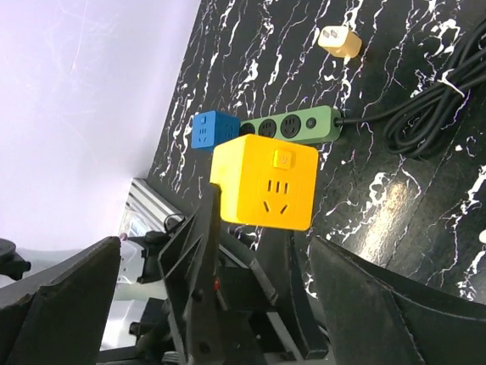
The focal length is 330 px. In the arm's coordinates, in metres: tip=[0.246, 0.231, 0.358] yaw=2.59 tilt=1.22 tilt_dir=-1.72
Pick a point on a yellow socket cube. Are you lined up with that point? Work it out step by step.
Yellow socket cube: pixel (264, 175)
Spot straight below the gripper: (435, 246)
Gap right in the picture ≈ -0.024 m
Gap up in the picture ≈ 0.045 m
Picture right, in the arm's axes = (cos(yaw), sin(yaw)) = (cos(2.59), sin(2.59)) = (-0.852, 0.524)
Picture up, in the arm's axes = (-sin(yaw), cos(yaw)) = (-0.524, -0.852)
Move = gap right × picture right + gap up × picture up = -0.024 × (-0.852, 0.524) + 0.045 × (-0.524, -0.852) = (-0.003, -0.051) m
New position = tip + move = (0.246, 0.231) + (-0.003, -0.051) = (0.243, 0.180) m
Distance to move = √((-0.003)² + (-0.051)²) = 0.051 m
Lined up (within 0.02 m)? 0.051 ≥ 0.02, so no
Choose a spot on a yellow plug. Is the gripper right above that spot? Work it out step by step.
Yellow plug: pixel (342, 43)
Spot straight below the gripper: (435, 246)
Gap right in the picture ≈ -0.066 m
Gap up in the picture ≈ 0.268 m
Picture right, in the arm's axes = (cos(yaw), sin(yaw)) = (cos(2.59), sin(2.59)) = (-0.852, 0.524)
Picture up, in the arm's axes = (-sin(yaw), cos(yaw)) = (-0.524, -0.852)
Move = gap right × picture right + gap up × picture up = -0.066 × (-0.852, 0.524) + 0.268 × (-0.524, -0.852) = (-0.084, -0.263) m
New position = tip + move = (0.246, 0.231) + (-0.084, -0.263) = (0.162, -0.032) m
Distance to move = √((-0.084)² + (-0.263)²) = 0.276 m
Lined up (within 0.02 m)? 0.276 ≥ 0.02, so no
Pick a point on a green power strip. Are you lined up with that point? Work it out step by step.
Green power strip: pixel (311, 126)
Spot straight below the gripper: (435, 246)
Gap right in the picture ≈ -0.129 m
Gap up in the picture ≈ 0.175 m
Picture right, in the arm's axes = (cos(yaw), sin(yaw)) = (cos(2.59), sin(2.59)) = (-0.852, 0.524)
Picture up, in the arm's axes = (-sin(yaw), cos(yaw)) = (-0.524, -0.852)
Move = gap right × picture right + gap up × picture up = -0.129 × (-0.852, 0.524) + 0.175 × (-0.524, -0.852) = (0.018, -0.217) m
New position = tip + move = (0.246, 0.231) + (0.018, -0.217) = (0.264, 0.014) m
Distance to move = √(0.018² + (-0.217)²) = 0.218 m
Lined up (within 0.02 m)? 0.218 ≥ 0.02, so no
